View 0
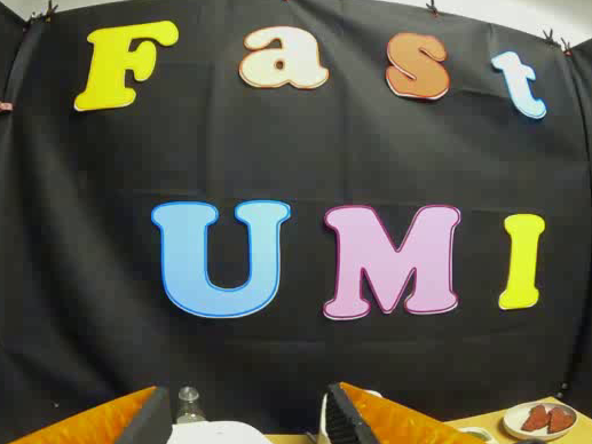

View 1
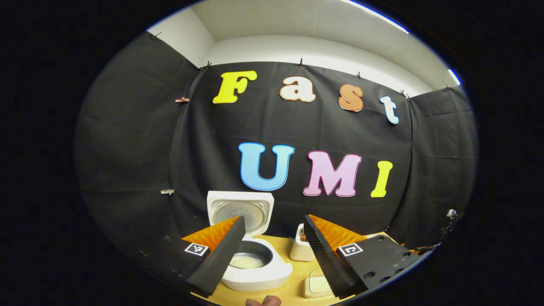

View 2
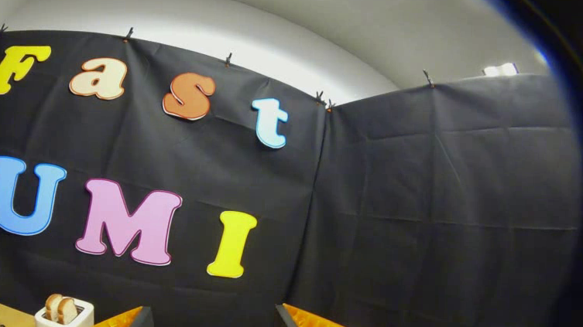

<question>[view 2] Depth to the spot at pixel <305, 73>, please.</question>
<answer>1567 mm</answer>
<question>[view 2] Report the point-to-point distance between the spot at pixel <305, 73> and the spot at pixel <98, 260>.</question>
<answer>1632 mm</answer>
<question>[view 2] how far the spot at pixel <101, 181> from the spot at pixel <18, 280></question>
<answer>581 mm</answer>
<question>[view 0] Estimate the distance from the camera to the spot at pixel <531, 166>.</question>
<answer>926 mm</answer>
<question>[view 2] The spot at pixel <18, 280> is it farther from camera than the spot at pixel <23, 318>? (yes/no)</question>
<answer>yes</answer>
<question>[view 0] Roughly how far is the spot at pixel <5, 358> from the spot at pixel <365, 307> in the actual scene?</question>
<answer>990 mm</answer>
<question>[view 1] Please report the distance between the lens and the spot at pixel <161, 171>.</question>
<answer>682 mm</answer>
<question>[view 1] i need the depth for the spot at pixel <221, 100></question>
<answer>809 mm</answer>
